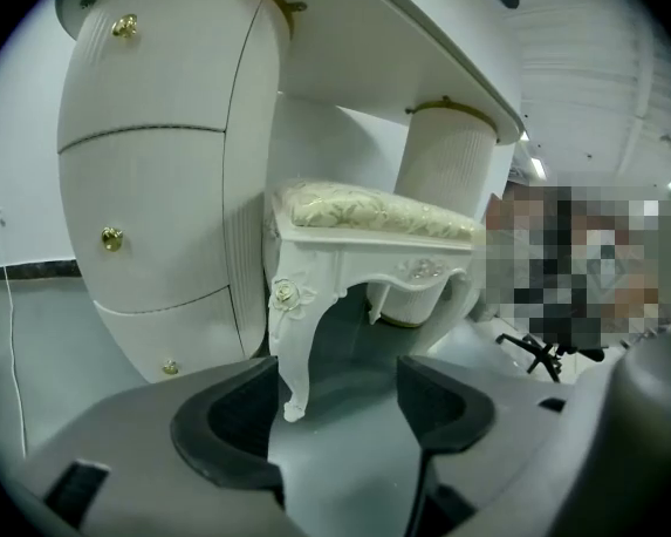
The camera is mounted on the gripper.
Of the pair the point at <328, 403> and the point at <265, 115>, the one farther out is the point at <328, 403>.
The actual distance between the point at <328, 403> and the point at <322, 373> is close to 9.0 centimeters.
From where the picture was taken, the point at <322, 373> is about 45.6 centimeters away.
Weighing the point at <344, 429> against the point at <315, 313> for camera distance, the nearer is the point at <315, 313>.
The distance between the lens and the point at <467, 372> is 5.9 centimeters.
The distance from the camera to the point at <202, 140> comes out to 16.5 centimeters.
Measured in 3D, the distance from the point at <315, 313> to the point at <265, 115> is 37.3 centimeters.
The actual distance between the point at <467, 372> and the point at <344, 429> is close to 42.6 centimeters.
